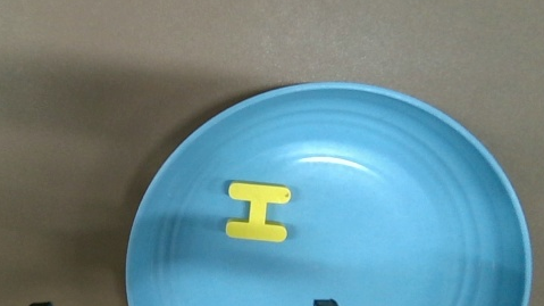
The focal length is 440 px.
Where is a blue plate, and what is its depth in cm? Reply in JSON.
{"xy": [438, 213], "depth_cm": 22.5}
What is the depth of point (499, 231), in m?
0.215
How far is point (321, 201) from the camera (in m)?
0.228
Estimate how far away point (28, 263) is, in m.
0.245
